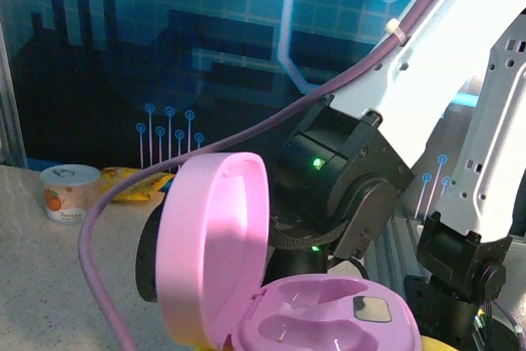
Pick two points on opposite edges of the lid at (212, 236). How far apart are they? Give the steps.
Physical size ≈ 3.8 cm
Edges: (203, 346), (219, 153)
Size in pixels = √((219 − 203)² + (346 − 153)²) = 194 px
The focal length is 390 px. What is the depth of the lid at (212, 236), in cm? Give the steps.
Depth = focal length × physical size ÷ size in pixels = 390 × 3.8 ÷ 194 = 7.6 cm
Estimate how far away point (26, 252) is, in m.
0.484
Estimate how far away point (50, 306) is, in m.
0.412
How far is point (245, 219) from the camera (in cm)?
10.4
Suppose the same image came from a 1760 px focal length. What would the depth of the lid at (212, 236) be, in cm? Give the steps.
Depth = focal length × physical size ÷ size in pixels = 1760 × 3.8 ÷ 194 = 34.5 cm
